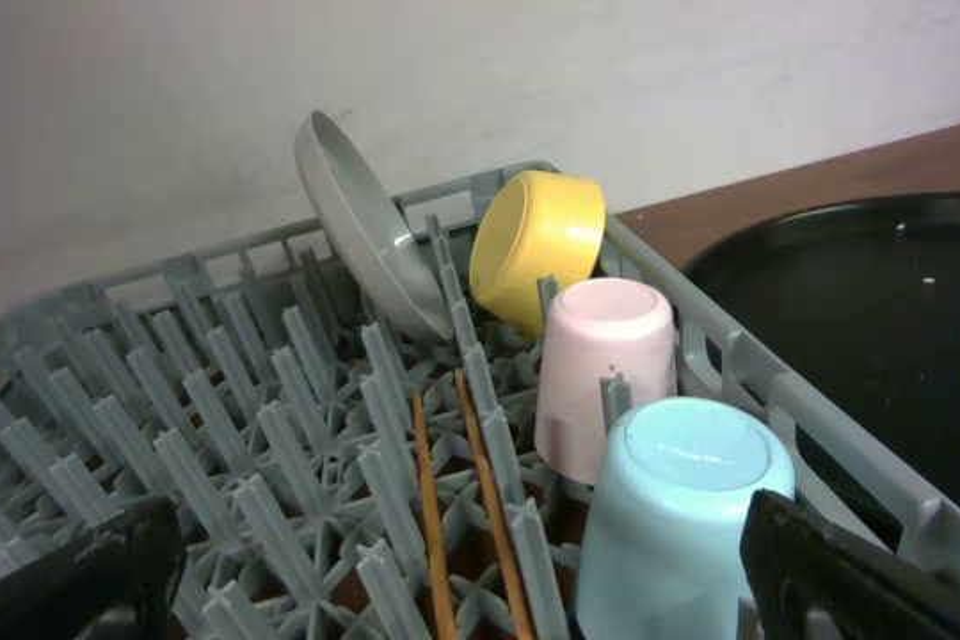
Quick one: is the chopstick @ 440,576 leftward of the tool tip? (yes/no)
yes
Is it a move to the right to line the TCP up with the black tray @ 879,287? (yes/no)
yes
The cup @ 610,336, left or right of the fingertips, and how much? Answer in inches.
Roughly 2.5 inches to the right for the cup @ 610,336.
Still short of the chopstick @ 440,576 after the jaws advance 3 inches straight ahead? (yes/no)
yes
side-to-side offset of the yellow bowl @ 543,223 from fingertips
Answer in inches.
About 1.8 inches to the right.
If the hand keeps moving straight where it points, how far until the fingertips are level with the yellow bowl? Answer in inches.
10.8 inches or so.
